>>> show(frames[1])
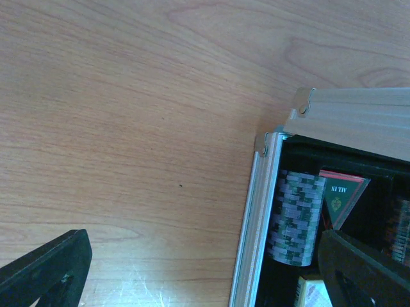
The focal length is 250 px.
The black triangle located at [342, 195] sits 0.24 meters from the camera.
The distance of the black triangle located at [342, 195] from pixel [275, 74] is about 0.13 meters.
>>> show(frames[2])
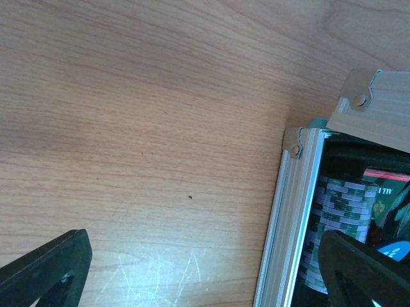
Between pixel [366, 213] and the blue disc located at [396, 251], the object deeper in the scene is the blue disc located at [396, 251].
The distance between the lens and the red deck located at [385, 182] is 0.19 meters.
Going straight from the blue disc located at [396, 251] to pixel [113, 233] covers 0.21 meters.
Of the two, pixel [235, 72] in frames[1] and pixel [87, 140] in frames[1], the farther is pixel [235, 72] in frames[1].
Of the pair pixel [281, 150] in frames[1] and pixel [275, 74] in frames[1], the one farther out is pixel [275, 74] in frames[1].
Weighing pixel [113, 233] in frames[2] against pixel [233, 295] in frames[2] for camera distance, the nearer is pixel [113, 233] in frames[2].
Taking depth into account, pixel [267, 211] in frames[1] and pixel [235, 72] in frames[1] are 0.11 meters apart.
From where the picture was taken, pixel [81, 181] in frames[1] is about 0.17 meters away.
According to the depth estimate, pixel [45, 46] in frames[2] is 0.12 meters from the camera.
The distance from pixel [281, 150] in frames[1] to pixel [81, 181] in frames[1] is 0.15 meters.
